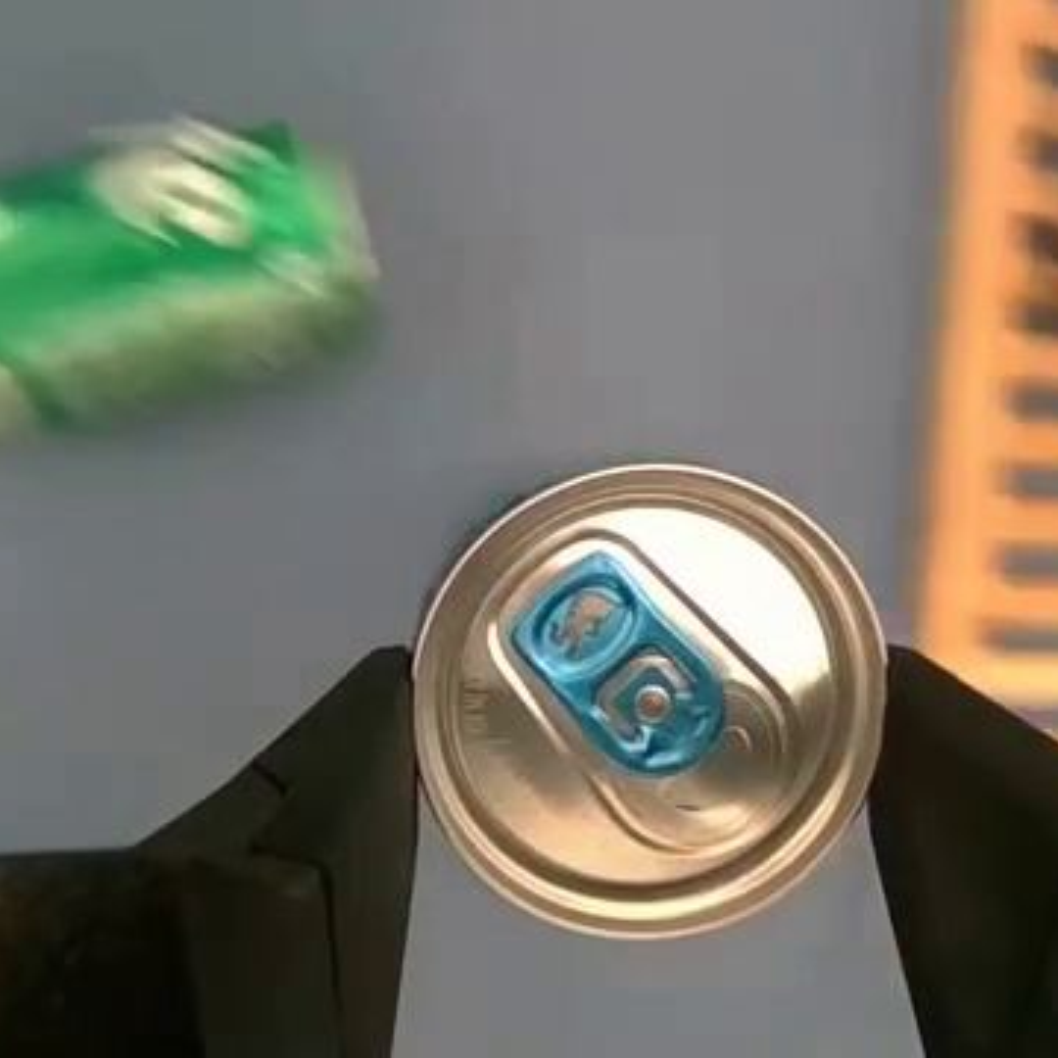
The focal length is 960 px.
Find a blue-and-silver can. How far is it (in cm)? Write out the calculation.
Pixel: (648, 671)
Endpoints: (649, 465), (649, 936)
Apparent span = 936 − 465 = 471 px
Real span ≈ 4.5 cm
Distance from the camera = focal length × real span ÷ apparent span = 960 × 4.5 ÷ 471 = 9.2 cm
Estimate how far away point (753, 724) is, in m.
0.091
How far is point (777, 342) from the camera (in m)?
0.310
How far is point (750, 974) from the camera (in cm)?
32.4
